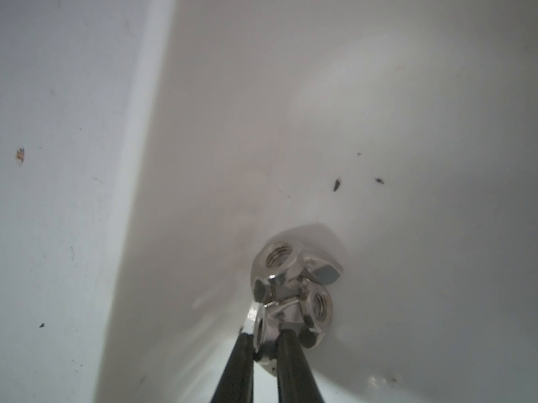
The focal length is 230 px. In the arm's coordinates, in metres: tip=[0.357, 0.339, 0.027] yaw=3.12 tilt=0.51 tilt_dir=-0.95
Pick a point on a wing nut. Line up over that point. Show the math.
Wing nut: pixel (291, 310)
Going straight down, the gripper lands at: (261, 320)
Offset right in the image ≈ 0.015 m
Offset up in the image ≈ 0.010 m
Image right, in the arm's axes = (cos(yaw), sin(yaw)) = (cos(3.12), sin(3.12)) = (-1.000, 0.022)
Image up, in the arm's axes = (-sin(yaw), cos(yaw)) = (-0.022, -1.000)
Move = offset right × image right + offset up × image up = 0.015 × (-1.000, 0.022) + 0.010 × (-0.022, -1.000) = (-0.015, -0.010) m
Goal = tip + move = (0.357, 0.339) + (-0.015, -0.010) = (0.342, 0.329) m
Length of the move = √((-0.015)² + (-0.010)²) = 0.018 m
Lined up already (within 0.02 m)? 0.018 < 0.02, so yes
